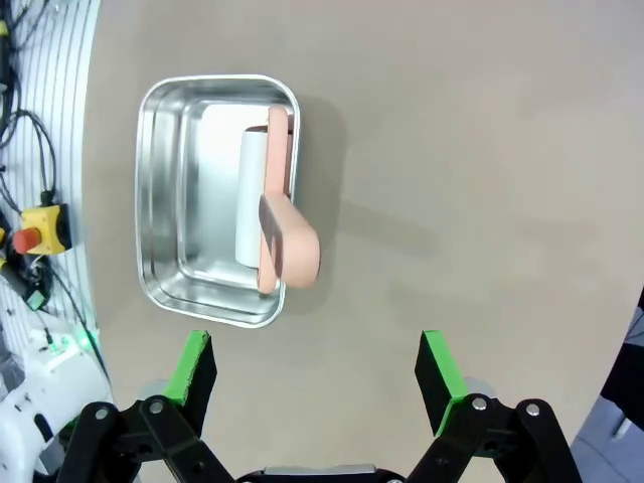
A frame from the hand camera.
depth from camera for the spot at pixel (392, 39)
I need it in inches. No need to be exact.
10
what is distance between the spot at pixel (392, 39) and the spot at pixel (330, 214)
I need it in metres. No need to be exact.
0.15
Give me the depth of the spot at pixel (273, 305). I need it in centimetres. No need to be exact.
28
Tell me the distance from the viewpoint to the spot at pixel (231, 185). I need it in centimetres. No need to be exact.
30
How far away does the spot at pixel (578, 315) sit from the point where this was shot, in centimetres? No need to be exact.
29
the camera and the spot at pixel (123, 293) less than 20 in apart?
Yes.
